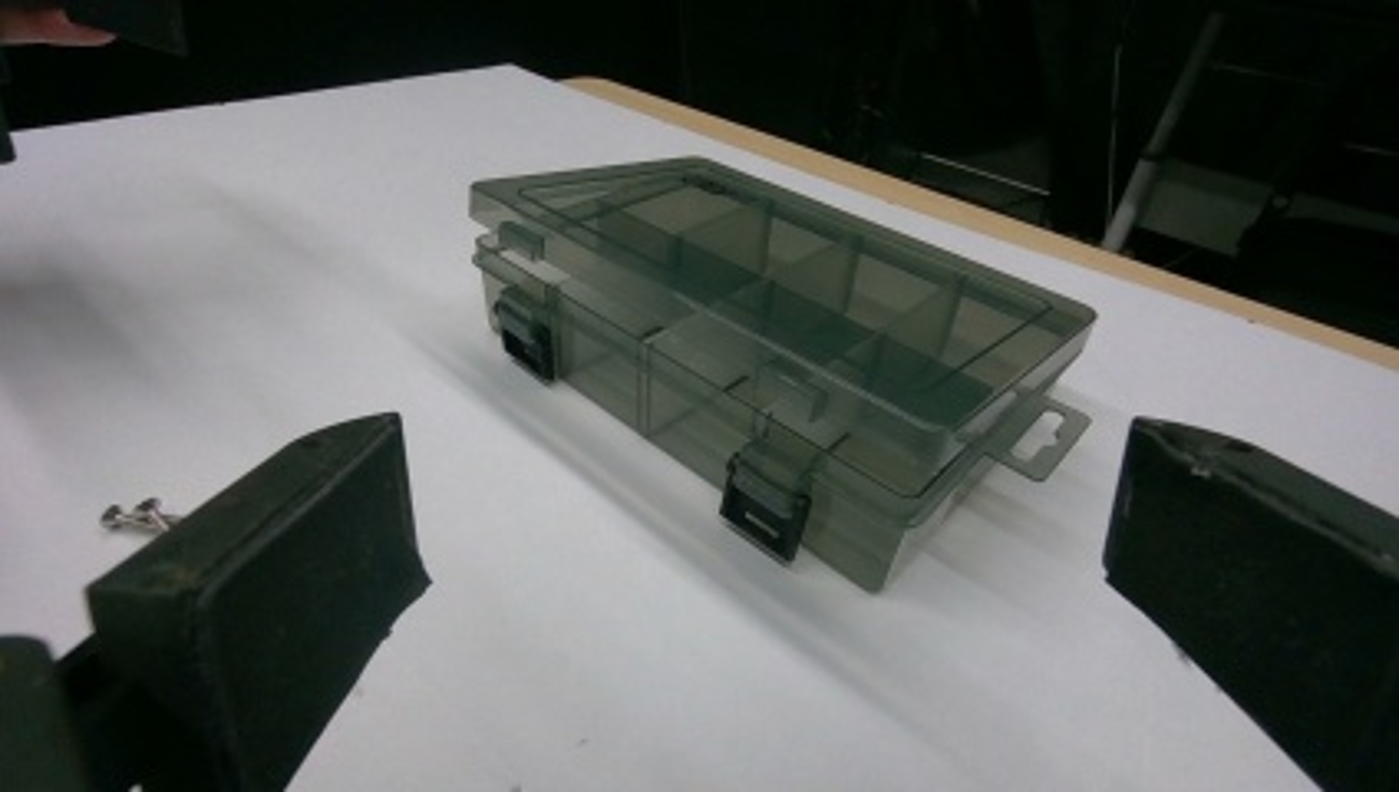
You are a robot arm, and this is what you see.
**Quick one: is the box seen at <777, 354> under 0.5 metres wide? Yes or no?**
Yes

**What distance is the screw seen at <136, 513> from the camera at? Answer in meters. Digits only.**
0.209

**Looking at this photo, what's the depth of the box seen at <777, 354>? Answer in meters. Digits only.**
0.195

**How far is it from the box seen at <777, 354> over to the screw seen at <136, 513>? Answer in meters. Digits only.**
0.193

